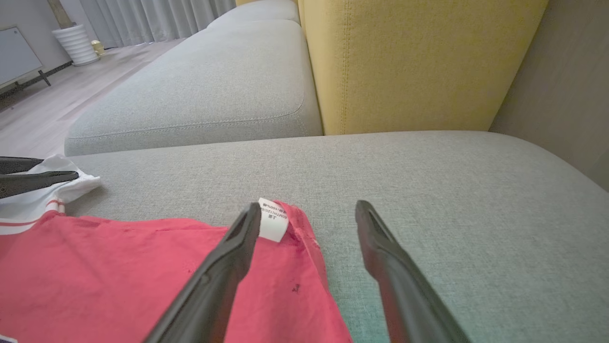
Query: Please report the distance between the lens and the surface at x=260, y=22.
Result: I'd say 41.6 in.
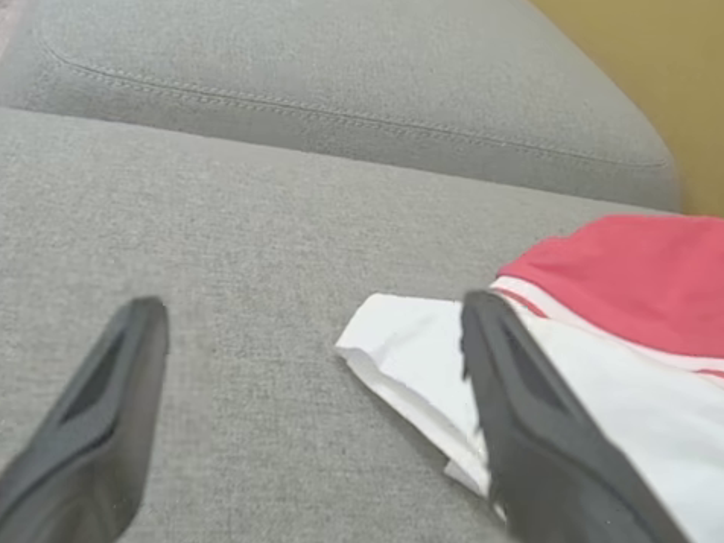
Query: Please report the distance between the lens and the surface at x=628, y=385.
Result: I'd say 8.6 in.
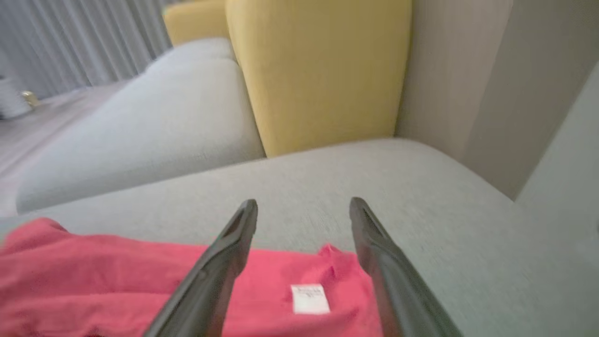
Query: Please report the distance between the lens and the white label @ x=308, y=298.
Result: I'd say 7.0 in.
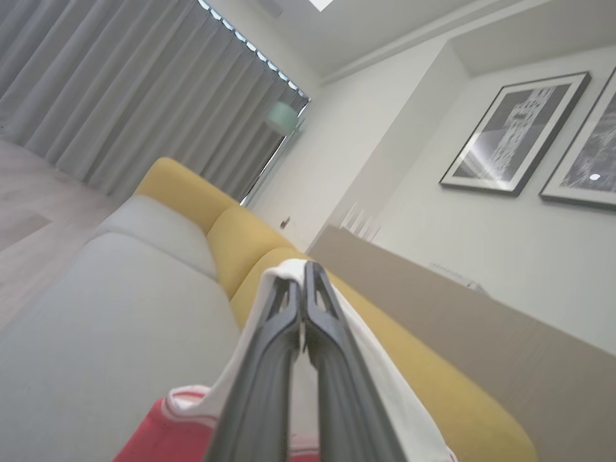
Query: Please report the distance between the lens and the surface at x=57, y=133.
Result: I'd say 107.9 in.
